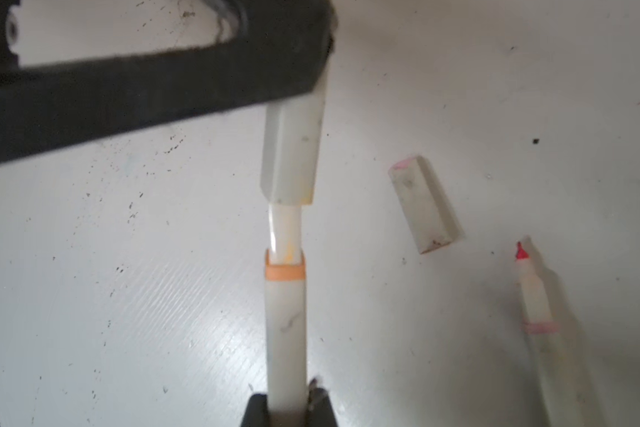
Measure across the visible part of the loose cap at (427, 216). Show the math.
Actual size ≈ 3.7 cm
Endpoints: (406, 159), (439, 247)
Size in the image = √((439 − 406)² + (247 − 159)²) = 94 px
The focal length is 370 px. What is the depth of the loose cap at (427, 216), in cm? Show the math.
Depth = focal length × actual size ÷ size in the image = 370 × 3.7 ÷ 94 = 14.6 cm
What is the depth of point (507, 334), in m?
0.143
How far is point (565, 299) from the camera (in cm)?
13.8
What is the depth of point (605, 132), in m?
0.145
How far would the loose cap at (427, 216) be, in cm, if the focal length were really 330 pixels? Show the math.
Depth = focal length × actual size ÷ size in the image = 330 × 3.7 ÷ 94 = 13.0 cm
